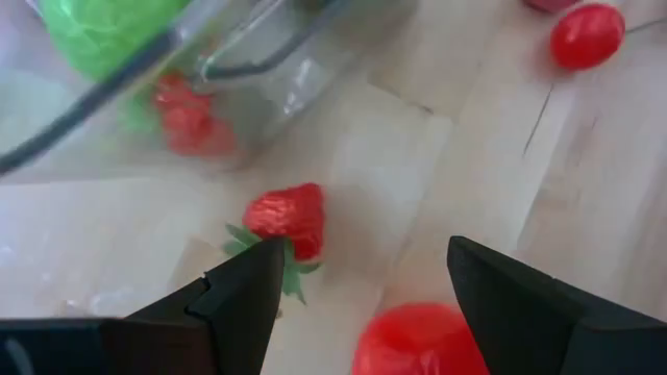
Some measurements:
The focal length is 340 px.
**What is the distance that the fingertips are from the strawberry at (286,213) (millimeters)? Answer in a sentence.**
It's 33 mm.

